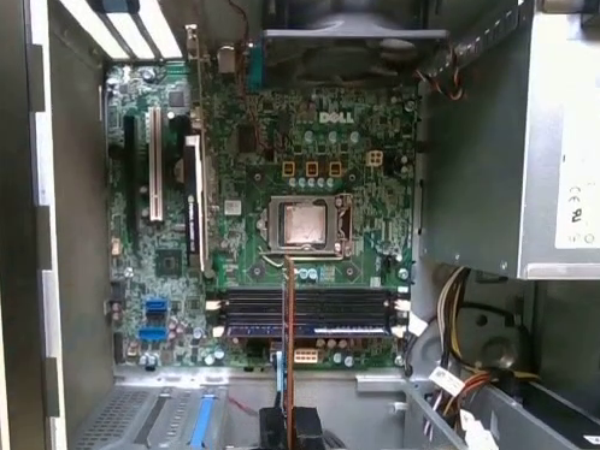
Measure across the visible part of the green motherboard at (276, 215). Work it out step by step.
Real span ≈ 24.3 cm
Edge pixels: (108, 213), (410, 217)
Apparent span = √((410 - 108)² + (217 - 213)²) = 302 px
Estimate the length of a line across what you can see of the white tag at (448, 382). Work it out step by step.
Real span ≈ 2.5 cm
Edge pixels: (432, 371), (460, 390)
Apparent span = √((460 - 432)² + (390 - 371)²) = 34 px
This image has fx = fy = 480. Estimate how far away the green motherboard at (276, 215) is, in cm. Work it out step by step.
Distance = focal length × real span / apparent span = 480 × 24.3 / 302 = 38.6 cm
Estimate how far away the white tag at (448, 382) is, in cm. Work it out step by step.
Distance = focal length × real span / apparent span = 480 × 2.5 / 34 = 35.3 cm
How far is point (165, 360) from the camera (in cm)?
39.7
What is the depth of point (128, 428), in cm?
32.4
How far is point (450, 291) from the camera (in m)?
0.38
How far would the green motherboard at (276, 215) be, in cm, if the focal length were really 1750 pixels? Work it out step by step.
Distance = focal length × real span / apparent span = 1750 × 24.3 / 302 = 140.8 cm
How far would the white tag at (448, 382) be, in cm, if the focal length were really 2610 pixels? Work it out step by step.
Distance = focal length × real span / apparent span = 2610 × 2.5 / 34 = 191.9 cm
